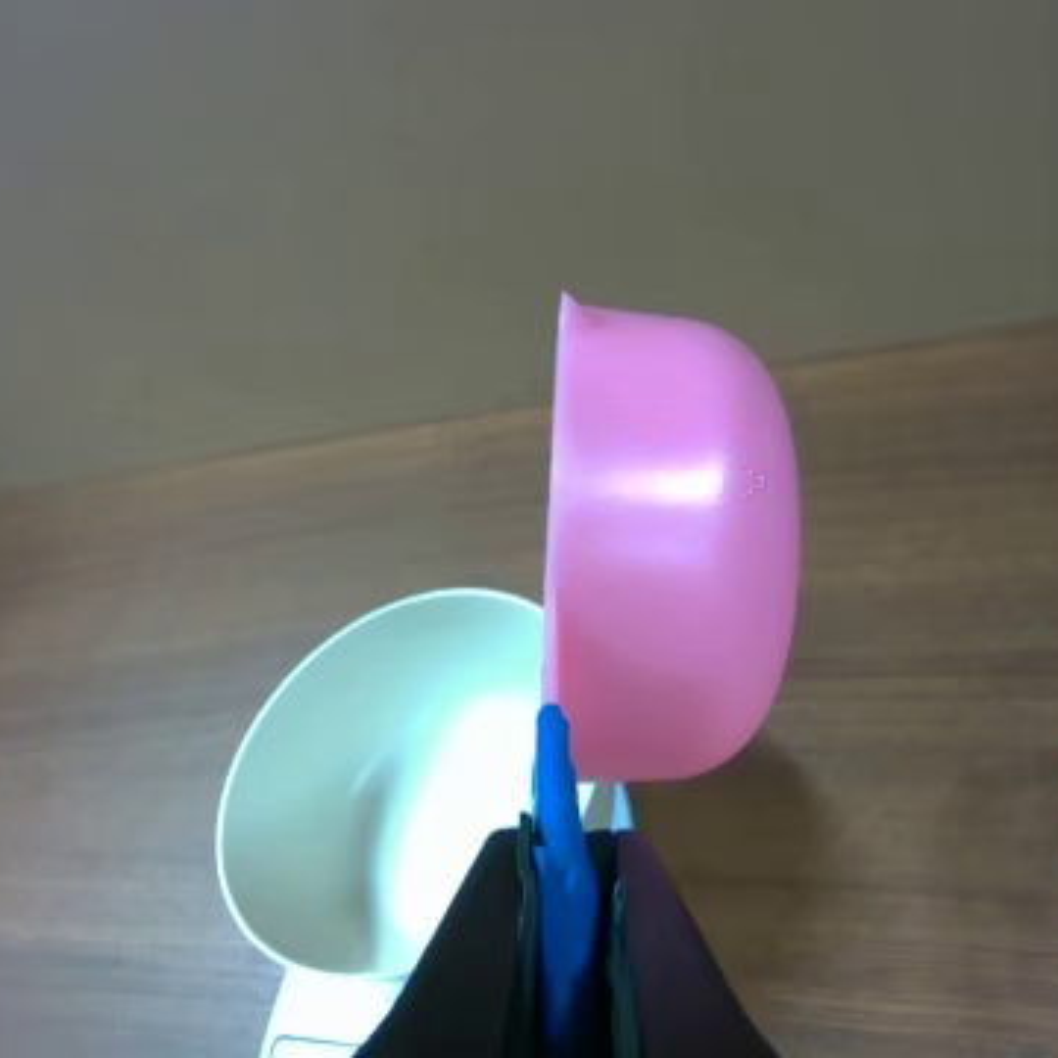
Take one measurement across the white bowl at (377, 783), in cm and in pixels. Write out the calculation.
Physical size ≈ 16.6 cm
Edges: (260, 945), (510, 597)
Size in pixels = √((510 - 260)² + (945 - 597)²) = 428 px
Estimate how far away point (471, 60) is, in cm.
48.8
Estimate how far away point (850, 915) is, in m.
0.378
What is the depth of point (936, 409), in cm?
53.6
